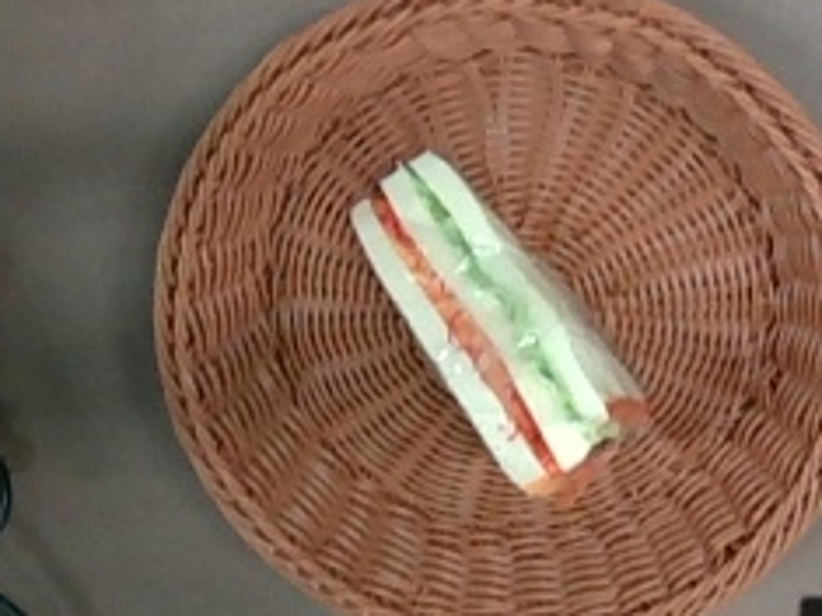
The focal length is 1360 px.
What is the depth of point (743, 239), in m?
0.586
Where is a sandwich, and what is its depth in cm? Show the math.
Pixel: (505, 330)
Edge pixels: (437, 366), (556, 280)
Span in pixels = √((556 - 437)² + (366 - 280)²) = 147 px
Real span ≈ 5.7 cm
Distance from the camera = focal length × real span / span in pixels = 1360 × 5.7 / 147 = 52.7 cm
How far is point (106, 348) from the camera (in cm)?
61.9
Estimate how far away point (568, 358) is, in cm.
50.5
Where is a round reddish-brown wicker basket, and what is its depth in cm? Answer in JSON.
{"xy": [645, 155], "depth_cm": 57.8}
